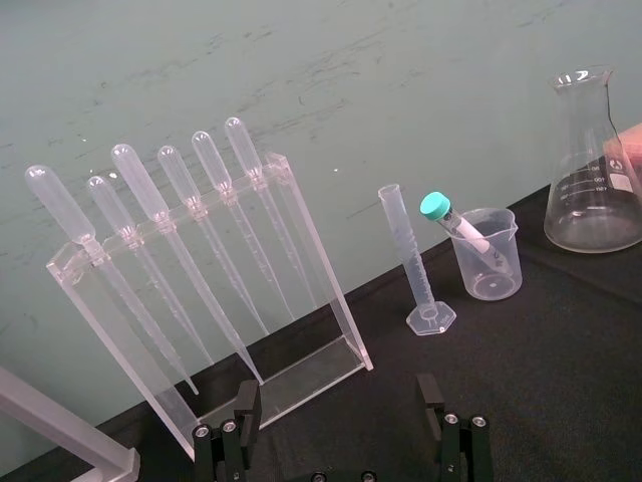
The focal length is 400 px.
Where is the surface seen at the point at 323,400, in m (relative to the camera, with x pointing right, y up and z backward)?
(-0.001, -0.123, -0.308)

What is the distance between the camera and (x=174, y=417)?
29.0 centimetres

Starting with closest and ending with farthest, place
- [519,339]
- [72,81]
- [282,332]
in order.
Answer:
[519,339] < [282,332] < [72,81]

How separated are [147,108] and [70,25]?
0.12 m

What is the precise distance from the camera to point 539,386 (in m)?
0.24

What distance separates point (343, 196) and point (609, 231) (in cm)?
39.5

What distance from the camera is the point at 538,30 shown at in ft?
2.17

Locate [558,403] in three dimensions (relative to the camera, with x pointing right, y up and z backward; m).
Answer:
(0.135, -0.094, -0.228)

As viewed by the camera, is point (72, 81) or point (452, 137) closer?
point (72, 81)

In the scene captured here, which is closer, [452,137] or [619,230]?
[619,230]

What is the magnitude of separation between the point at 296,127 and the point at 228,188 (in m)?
0.34

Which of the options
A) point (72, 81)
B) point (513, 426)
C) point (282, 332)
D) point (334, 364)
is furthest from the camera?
point (72, 81)

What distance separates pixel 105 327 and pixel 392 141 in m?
0.51

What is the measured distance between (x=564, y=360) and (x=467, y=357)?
0.06 metres

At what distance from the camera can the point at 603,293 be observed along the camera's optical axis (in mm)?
283

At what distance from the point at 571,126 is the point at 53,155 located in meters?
0.58

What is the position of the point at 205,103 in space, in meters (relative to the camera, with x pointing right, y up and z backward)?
(-0.164, 0.189, -0.546)

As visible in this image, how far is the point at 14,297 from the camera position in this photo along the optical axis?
0.55 meters

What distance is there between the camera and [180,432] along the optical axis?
29.1 cm

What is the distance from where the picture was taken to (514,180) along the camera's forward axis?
0.75 metres

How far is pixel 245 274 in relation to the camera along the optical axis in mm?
627

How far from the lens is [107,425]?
0.39 metres

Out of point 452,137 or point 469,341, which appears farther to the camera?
point 452,137
